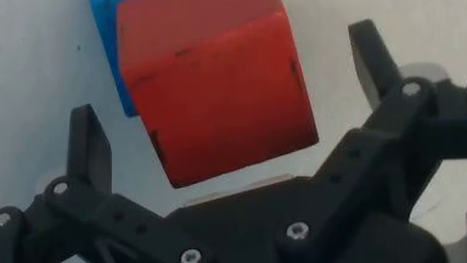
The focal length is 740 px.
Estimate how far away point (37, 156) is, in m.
0.349
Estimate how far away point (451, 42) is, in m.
0.323
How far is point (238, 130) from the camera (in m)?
0.205
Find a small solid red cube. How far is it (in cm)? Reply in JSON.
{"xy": [243, 101], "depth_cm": 19.8}
